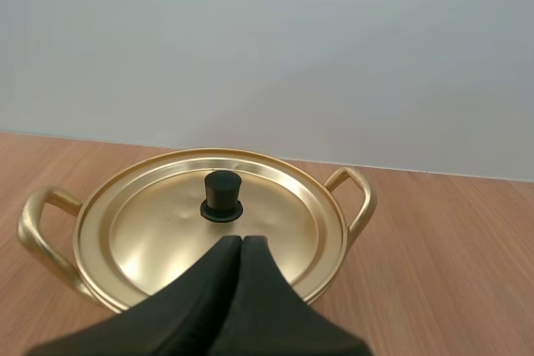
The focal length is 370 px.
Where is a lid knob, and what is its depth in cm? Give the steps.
Position in the image: (221, 208)
Opposite edges: (221, 170), (221, 222)
Apparent span = 222 - 170 = 52 px
Physical span: about 3.2 cm
Distance = focal length * physical span / apparent span = 370 * 3.2 / 52 = 22.8 cm
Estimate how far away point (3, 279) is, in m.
0.257
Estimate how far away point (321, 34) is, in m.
0.372
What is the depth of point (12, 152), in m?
0.390
